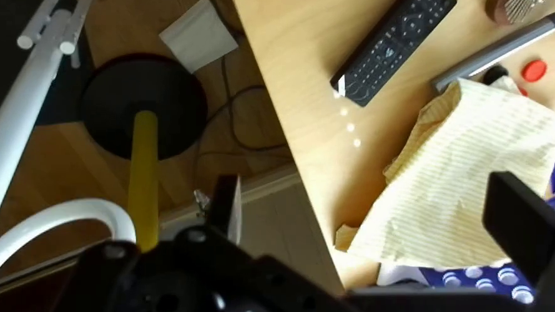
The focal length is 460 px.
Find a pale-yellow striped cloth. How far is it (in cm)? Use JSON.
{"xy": [485, 130], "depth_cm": 63.0}
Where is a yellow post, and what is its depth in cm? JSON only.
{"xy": [143, 178], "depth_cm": 109.7}
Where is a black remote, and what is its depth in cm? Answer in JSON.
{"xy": [424, 4], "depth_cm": 49.7}
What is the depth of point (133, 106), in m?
1.360
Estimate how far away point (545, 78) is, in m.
0.649
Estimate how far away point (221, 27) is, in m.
1.303
